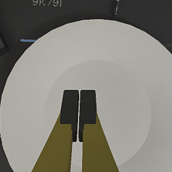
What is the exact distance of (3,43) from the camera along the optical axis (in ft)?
0.845

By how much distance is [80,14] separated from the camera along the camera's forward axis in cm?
28.5

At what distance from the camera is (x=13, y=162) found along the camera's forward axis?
0.836ft

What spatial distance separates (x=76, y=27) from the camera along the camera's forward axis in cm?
26.9

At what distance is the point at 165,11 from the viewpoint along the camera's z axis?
0.290 meters

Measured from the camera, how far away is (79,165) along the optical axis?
0.268 m
